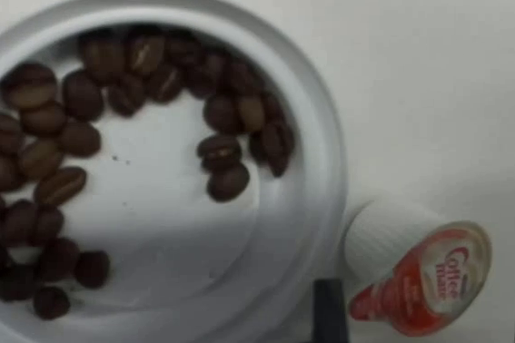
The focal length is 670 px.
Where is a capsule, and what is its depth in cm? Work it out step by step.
Pixel: (456, 269)
Opposite edges: (344, 248), (479, 291)
Span in pixels = sqrt((479 - 344)**2 + (291 - 248)**2) = 142 px
Real span ~ 3.9 cm
Distance from the camera = focal length * real span / span in pixels = 670 * 3.9 / 142 = 18.4 cm
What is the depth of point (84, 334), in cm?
15.8
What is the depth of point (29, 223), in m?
0.139
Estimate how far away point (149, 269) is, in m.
0.160
